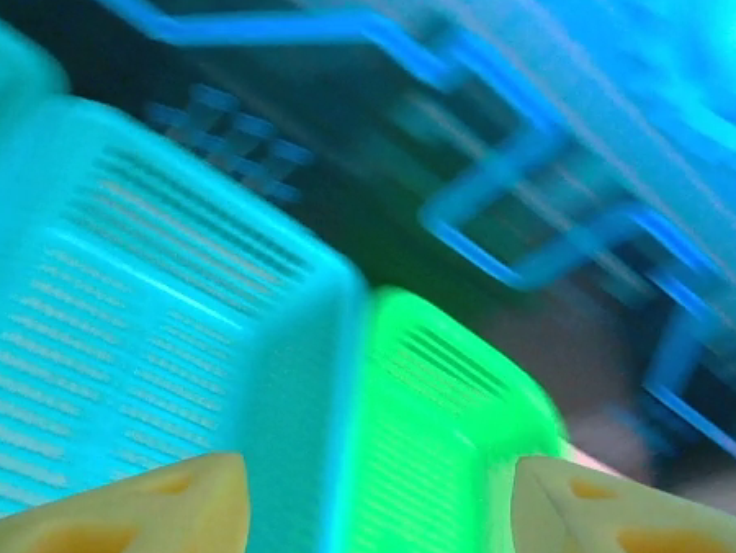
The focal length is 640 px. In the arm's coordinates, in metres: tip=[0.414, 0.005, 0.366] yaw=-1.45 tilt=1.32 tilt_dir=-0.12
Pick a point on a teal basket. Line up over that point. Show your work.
Teal basket: at (97, 314)
Going straight down, the gripper lands: below the image
Error right in the image ≈ 0.034 m
Error up in the image ≈ 0.245 m
Image right, in the arm's axes = (cos(yaw), sin(yaw)) = (cos(-1.45), sin(-1.45)) = (0.121, -0.993)
Image up, in the arm's axes = (-sin(yaw), cos(yaw)) = (0.993, 0.121)
Move = error right · image right + error up · image up = 0.034 · (0.121, -0.993) + 0.245 · (0.993, 0.121) = (0.247, -0.004) m
Target = tip + move = (0.414, 0.005) + (0.247, -0.004) = (0.661, 0.001) m
Length of the move = √(0.247² + (-0.004)²) = 0.247 m
Already lined up (within 0.02 m)? 0.247 ≥ 0.02, so no
